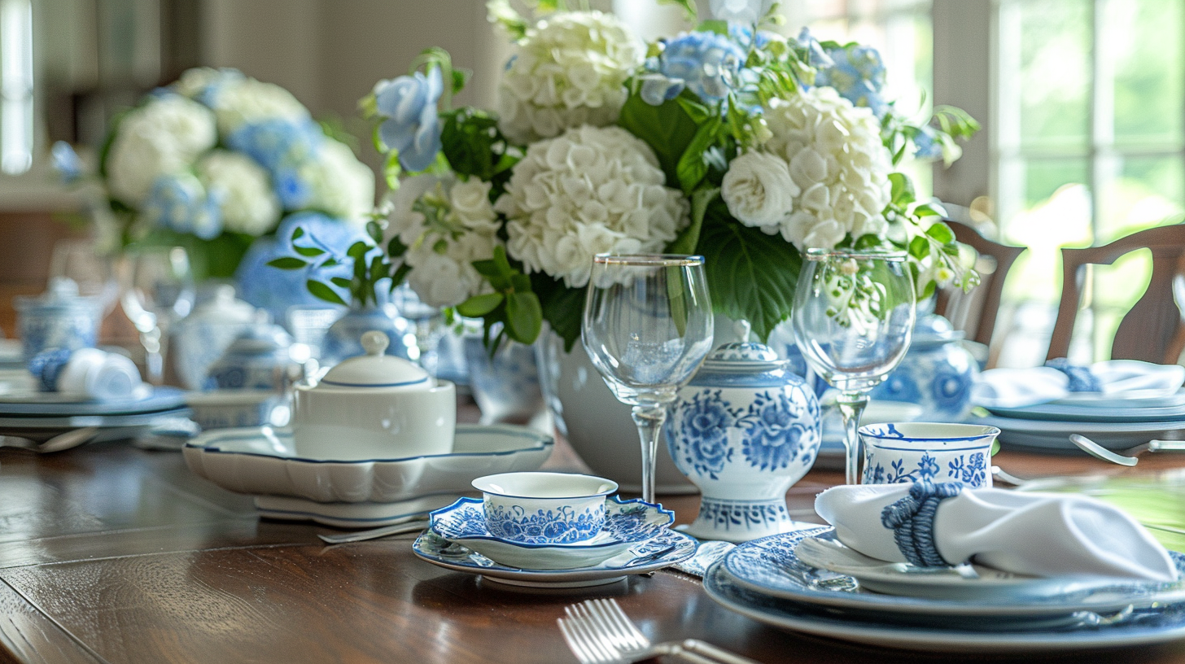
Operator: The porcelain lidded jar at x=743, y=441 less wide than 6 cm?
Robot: No.
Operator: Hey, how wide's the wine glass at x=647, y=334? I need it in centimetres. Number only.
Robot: 9
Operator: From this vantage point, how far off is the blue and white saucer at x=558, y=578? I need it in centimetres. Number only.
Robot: 125
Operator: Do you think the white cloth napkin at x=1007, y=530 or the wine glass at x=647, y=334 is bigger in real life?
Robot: white cloth napkin
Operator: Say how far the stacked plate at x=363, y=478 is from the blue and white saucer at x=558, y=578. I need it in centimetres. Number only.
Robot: 27
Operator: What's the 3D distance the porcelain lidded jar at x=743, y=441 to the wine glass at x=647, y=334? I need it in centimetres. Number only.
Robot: 14
